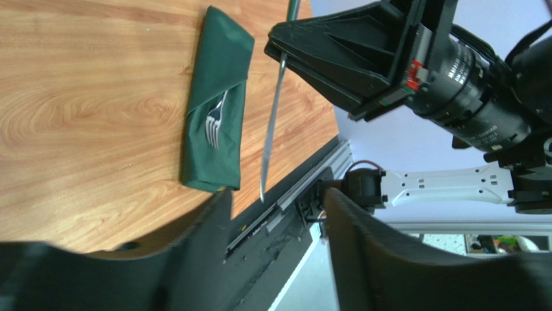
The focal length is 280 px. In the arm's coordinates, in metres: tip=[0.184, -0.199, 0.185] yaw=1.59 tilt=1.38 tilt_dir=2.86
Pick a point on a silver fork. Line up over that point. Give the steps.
Silver fork: at (213, 120)
Spot straight below the gripper: (101, 214)
Gap right in the image ~ 0.105 m
Gap up in the image ~ 0.134 m
Image right, in the arm's axes = (cos(yaw), sin(yaw)) = (cos(1.59), sin(1.59)) = (-0.019, 1.000)
Image up, in the arm's axes = (-sin(yaw), cos(yaw)) = (-1.000, -0.019)
Move = gap right * image right + gap up * image up = 0.105 * (-0.019, 1.000) + 0.134 * (-1.000, -0.019) = (-0.136, 0.102) m
Goal = tip + move = (0.184, -0.199) + (-0.136, 0.102) = (0.048, -0.097) m
Distance to move = sqrt((-0.136)**2 + 0.102**2) = 0.170 m
Lined up before the move (within 0.02 m)? 0.170 >= 0.02, so no
